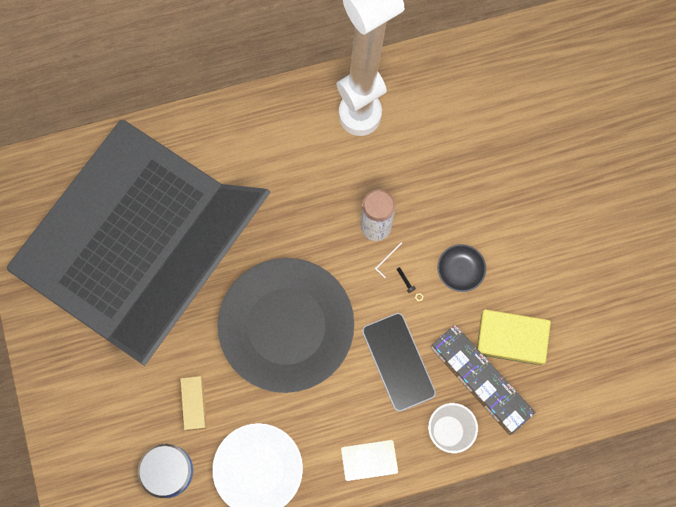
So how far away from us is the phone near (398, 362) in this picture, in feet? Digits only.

5.5

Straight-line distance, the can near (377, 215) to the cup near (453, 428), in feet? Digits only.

1.2

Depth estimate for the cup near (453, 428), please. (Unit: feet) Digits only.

5.5

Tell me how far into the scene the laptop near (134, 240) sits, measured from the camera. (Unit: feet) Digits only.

5.7

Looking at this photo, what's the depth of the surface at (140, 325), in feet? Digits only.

5.3

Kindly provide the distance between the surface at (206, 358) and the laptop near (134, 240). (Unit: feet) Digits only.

0.8

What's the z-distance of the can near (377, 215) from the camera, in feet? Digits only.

5.3

